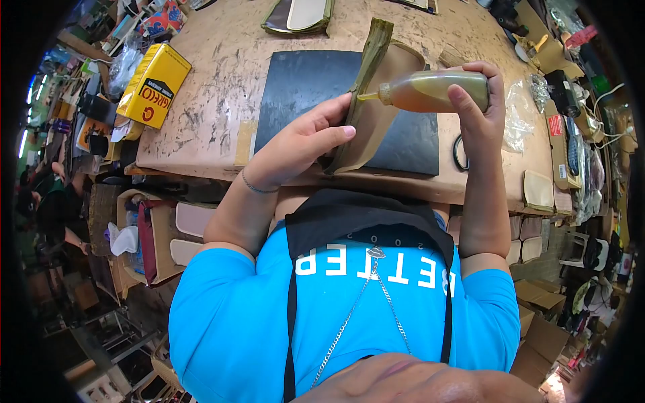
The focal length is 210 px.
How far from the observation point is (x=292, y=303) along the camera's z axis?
0.186 m

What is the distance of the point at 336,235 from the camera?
235 mm

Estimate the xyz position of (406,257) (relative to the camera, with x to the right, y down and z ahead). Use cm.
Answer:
(9.8, 7.4, 23.9)

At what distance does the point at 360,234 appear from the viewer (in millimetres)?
258

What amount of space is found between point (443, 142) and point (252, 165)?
0.421 metres

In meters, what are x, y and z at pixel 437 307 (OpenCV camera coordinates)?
(0.125, 0.124, 0.189)

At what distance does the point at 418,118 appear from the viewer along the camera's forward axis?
40.5 cm

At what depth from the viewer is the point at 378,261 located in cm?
23.8

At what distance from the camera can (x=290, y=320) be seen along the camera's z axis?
0.170 metres

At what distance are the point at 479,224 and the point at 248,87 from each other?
0.572m

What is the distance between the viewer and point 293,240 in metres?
0.254

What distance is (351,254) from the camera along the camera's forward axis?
0.786ft

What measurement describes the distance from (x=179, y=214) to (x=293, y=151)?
0.677 metres

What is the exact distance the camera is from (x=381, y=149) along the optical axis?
414 mm

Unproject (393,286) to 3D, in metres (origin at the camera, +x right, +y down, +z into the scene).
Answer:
(0.075, 0.101, 0.215)
